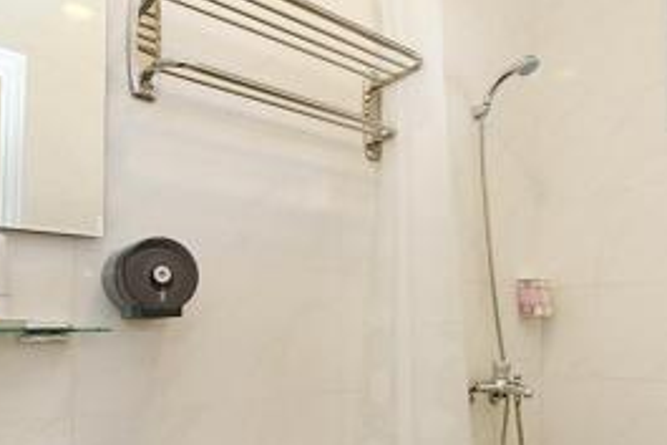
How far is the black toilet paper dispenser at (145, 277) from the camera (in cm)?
112.0
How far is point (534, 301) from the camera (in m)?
1.854
